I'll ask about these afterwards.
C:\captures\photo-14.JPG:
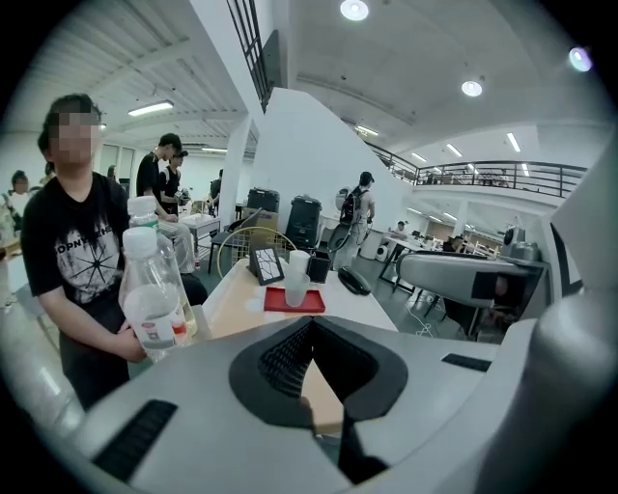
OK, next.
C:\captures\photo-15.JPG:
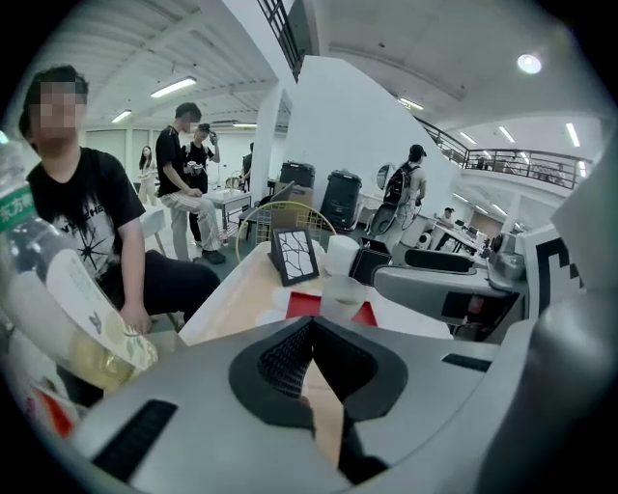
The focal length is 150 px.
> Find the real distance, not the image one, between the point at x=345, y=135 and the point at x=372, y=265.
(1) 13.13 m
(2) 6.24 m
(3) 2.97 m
3
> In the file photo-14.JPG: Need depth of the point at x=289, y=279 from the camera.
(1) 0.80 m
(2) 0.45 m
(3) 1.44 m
2
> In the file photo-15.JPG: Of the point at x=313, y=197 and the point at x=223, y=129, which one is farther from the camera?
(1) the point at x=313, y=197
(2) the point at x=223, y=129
2
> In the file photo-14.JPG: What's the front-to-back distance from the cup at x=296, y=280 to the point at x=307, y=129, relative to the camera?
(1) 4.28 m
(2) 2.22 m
2
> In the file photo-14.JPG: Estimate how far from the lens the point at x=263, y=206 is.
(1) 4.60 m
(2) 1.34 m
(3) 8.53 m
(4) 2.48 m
4
